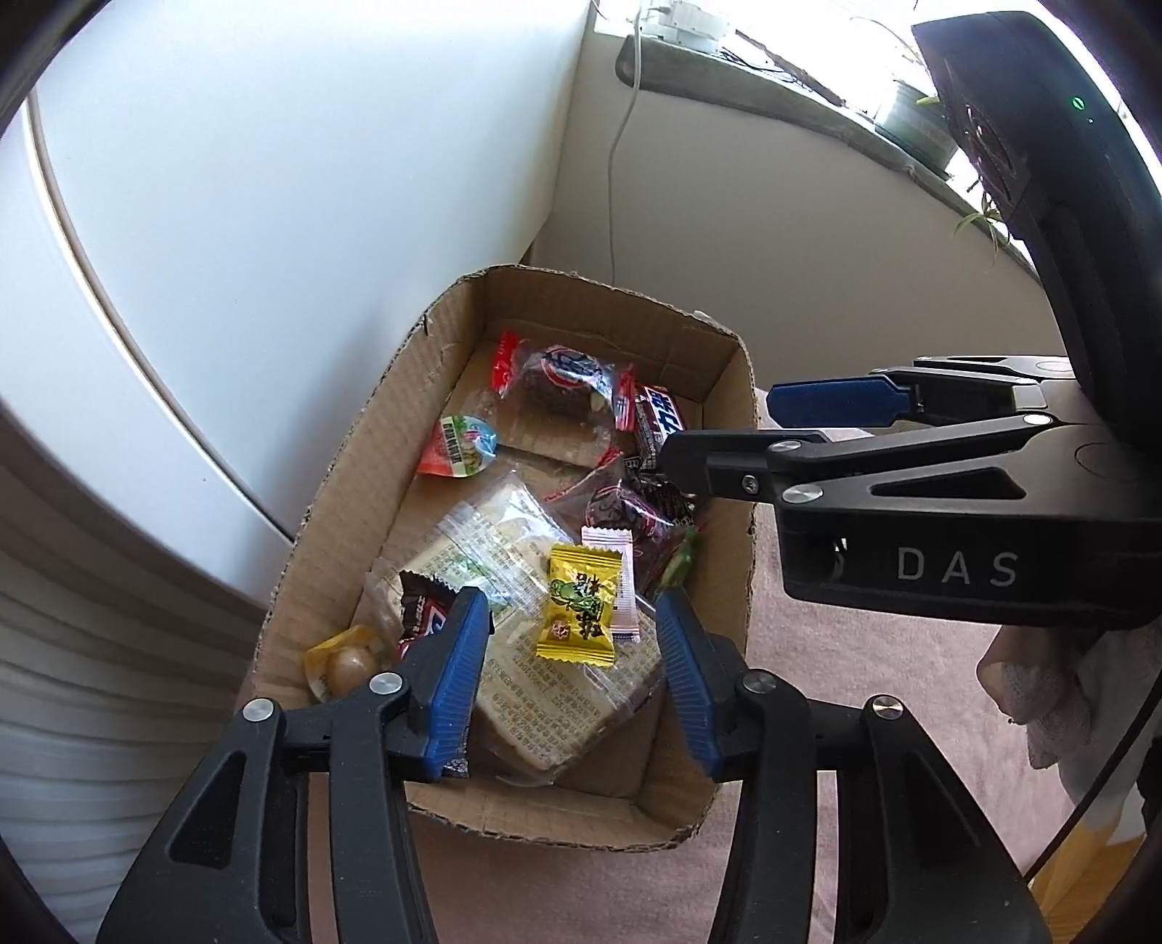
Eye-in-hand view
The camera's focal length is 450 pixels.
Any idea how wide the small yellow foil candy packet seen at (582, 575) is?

Something like 2.5 cm.

